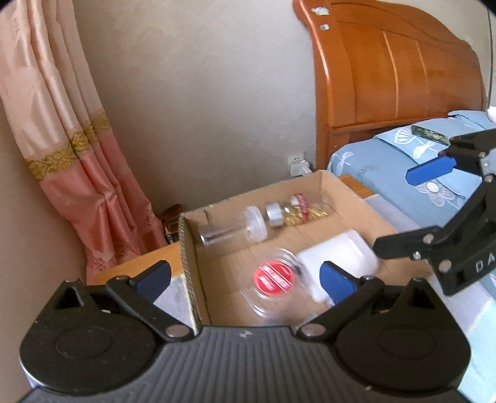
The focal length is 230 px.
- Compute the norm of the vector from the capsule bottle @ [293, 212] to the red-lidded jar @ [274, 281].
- Around 14 cm
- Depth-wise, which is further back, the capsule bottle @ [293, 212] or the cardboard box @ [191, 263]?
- The capsule bottle
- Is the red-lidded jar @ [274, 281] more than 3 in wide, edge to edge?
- No
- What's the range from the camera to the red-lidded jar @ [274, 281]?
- Around 24 cm
